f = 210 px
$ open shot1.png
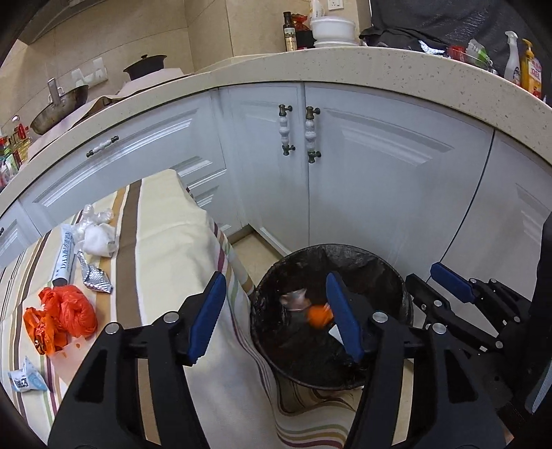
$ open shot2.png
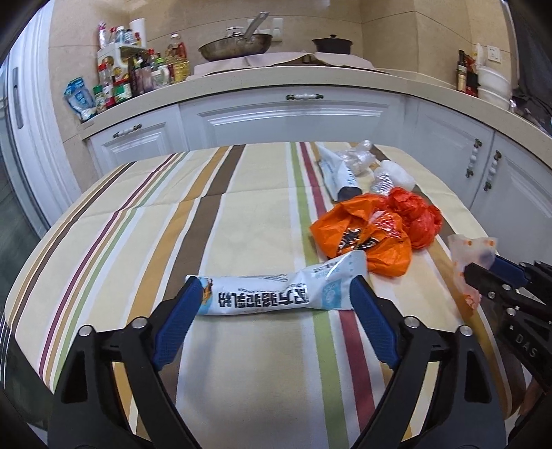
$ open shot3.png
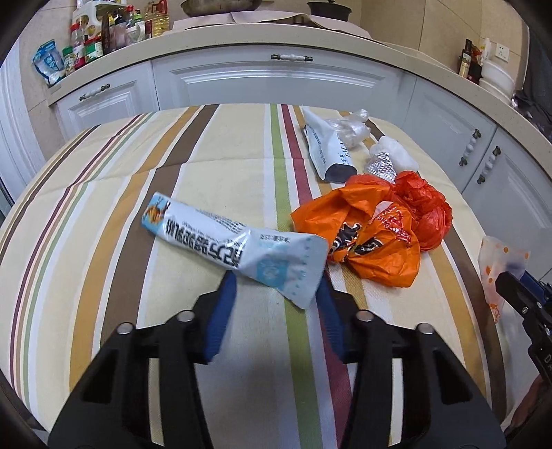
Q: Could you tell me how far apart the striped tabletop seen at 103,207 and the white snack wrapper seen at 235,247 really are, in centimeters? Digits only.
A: 16.1
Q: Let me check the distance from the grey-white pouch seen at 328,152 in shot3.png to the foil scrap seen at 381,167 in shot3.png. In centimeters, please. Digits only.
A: 6.0
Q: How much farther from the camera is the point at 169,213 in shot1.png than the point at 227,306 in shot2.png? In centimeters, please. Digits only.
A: 11.7
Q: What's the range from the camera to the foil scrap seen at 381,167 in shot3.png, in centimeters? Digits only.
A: 19.7
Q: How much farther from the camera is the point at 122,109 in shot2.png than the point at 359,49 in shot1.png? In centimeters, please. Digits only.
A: 27.9
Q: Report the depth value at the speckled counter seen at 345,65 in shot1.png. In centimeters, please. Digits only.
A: 23.3
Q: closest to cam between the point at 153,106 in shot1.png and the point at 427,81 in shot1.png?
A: point at 427,81 in shot1.png
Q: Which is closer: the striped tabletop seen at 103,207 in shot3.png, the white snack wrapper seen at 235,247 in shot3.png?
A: white snack wrapper
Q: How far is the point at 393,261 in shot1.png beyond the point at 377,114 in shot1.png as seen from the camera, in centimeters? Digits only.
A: 11.8
